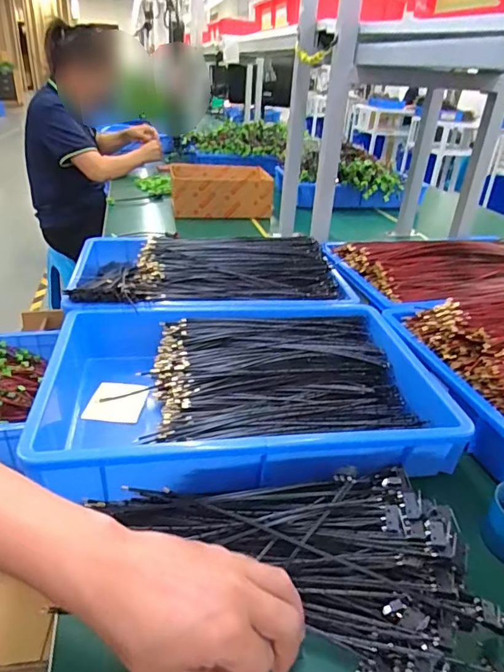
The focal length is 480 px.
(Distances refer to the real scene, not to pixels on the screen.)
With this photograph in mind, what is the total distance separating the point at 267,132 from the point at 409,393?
1717 mm

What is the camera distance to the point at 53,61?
5.419 feet

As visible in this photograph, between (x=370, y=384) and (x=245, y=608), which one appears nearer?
(x=245, y=608)

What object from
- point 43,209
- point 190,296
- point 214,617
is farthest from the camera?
point 43,209

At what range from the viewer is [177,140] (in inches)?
83.39

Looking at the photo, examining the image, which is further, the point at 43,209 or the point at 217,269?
the point at 43,209

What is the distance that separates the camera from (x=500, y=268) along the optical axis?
863 millimetres

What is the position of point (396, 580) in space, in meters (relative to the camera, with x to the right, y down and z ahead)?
(0.113, 0.191, 0.371)

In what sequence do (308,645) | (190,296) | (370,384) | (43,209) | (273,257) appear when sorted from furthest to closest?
(43,209), (273,257), (190,296), (370,384), (308,645)

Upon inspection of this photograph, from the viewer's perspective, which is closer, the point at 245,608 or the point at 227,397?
the point at 245,608

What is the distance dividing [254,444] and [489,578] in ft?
0.801

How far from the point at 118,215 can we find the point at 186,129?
43.77 inches

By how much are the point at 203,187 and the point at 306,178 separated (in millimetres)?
391

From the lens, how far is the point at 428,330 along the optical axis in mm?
650

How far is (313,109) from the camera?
3.365 ft

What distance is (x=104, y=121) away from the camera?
215.7cm

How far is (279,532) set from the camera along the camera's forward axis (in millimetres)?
397

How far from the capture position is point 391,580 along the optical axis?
0.371 meters

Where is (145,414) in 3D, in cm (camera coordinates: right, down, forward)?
(-12.8, 9.5, 57.5)

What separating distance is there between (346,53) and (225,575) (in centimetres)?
83.6

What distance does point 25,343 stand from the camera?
1.294 m

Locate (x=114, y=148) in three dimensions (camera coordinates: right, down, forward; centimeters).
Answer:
(-58.5, -79.6, 201.6)

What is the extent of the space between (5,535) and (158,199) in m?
1.357
